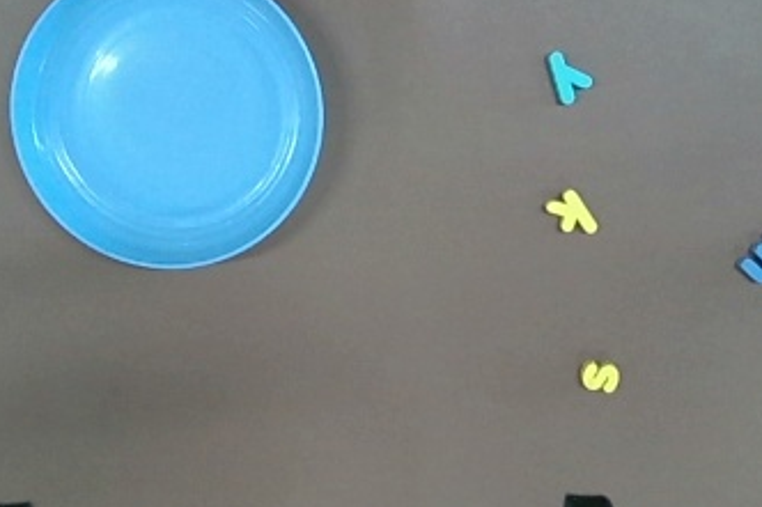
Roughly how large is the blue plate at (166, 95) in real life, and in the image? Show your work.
Physical size: about 19.6 cm
Edge pixels: (55, 1), (278, 223)
Apparent size = sqrt((278 - 55)^2 + (223 - 1)^2) = 315 px
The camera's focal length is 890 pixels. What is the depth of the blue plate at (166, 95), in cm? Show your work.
Depth = focal length * physical size / apparent size = 890 * 19.6 / 315 = 55.4 cm
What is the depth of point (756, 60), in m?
0.582
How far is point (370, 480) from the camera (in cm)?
62.2
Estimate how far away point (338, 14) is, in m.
0.576
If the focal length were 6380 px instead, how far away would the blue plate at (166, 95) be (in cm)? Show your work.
Depth = focal length * physical size / apparent size = 6380 * 19.6 / 315 = 397.0 cm
